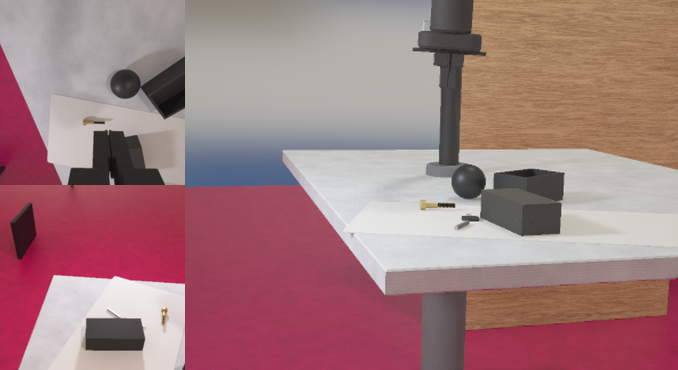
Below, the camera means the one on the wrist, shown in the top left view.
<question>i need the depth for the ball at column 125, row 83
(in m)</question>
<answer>0.212 m.</answer>
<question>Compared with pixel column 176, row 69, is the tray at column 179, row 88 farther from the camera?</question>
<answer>yep</answer>
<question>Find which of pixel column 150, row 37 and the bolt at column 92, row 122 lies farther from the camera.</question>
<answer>The bolt at column 92, row 122 sits farther back.</answer>
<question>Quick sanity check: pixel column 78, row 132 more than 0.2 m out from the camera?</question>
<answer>yep</answer>
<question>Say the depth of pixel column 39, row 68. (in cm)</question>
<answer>It's 26.8 cm away.</answer>
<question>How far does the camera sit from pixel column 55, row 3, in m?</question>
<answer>Close to 0.221 m.</answer>
